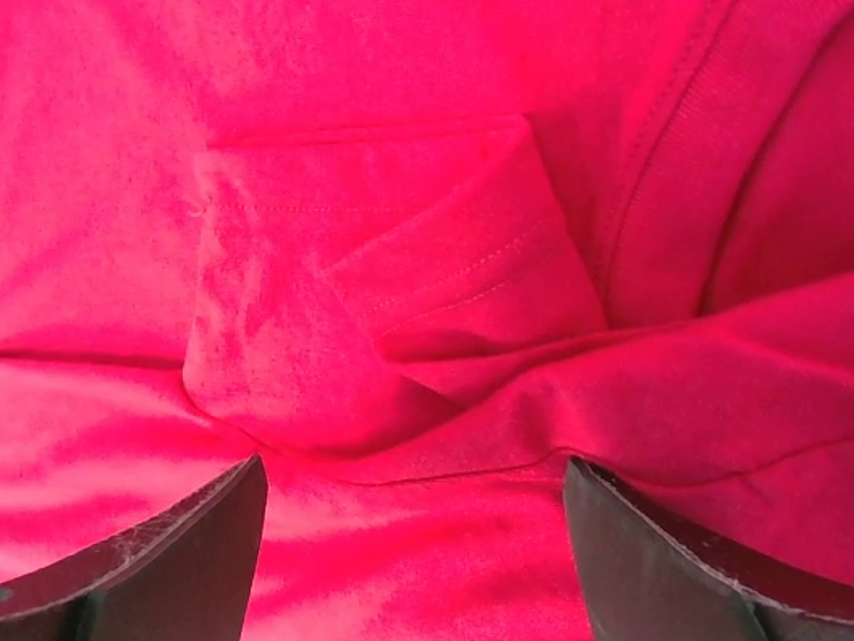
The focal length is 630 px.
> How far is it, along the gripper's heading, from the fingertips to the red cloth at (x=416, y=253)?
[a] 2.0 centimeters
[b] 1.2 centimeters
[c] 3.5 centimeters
c
